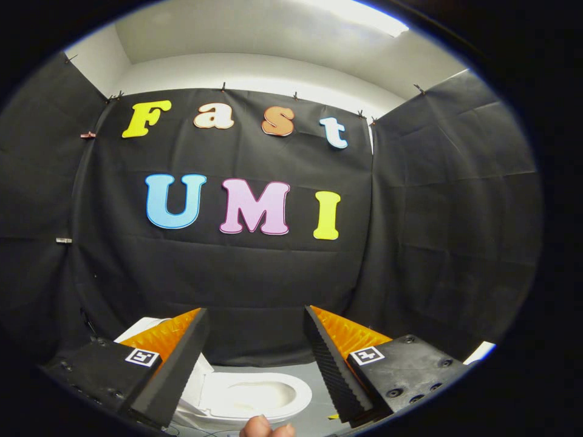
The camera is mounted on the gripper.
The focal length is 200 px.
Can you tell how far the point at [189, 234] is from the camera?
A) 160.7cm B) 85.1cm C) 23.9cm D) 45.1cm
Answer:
B) 85.1cm
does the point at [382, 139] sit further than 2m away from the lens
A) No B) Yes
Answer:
A) No
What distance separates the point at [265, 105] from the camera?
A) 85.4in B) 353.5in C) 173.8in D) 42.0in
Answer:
D) 42.0in
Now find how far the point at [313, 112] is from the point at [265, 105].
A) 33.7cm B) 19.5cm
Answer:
A) 33.7cm
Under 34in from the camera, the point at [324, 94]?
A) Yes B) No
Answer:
B) No
